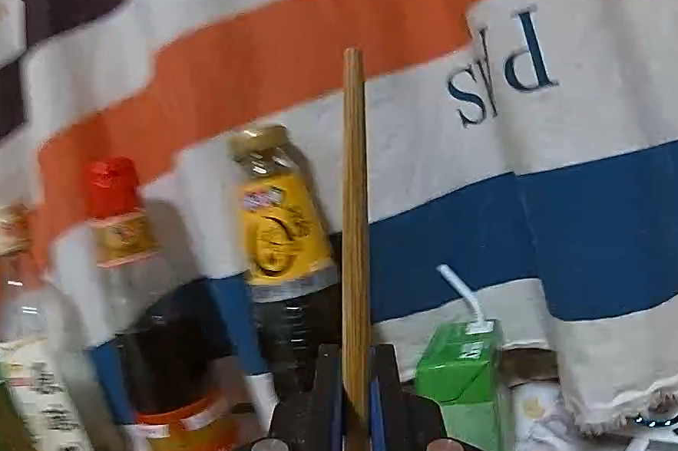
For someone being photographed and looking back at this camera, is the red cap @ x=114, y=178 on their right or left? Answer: right
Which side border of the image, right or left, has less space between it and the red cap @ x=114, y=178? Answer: left
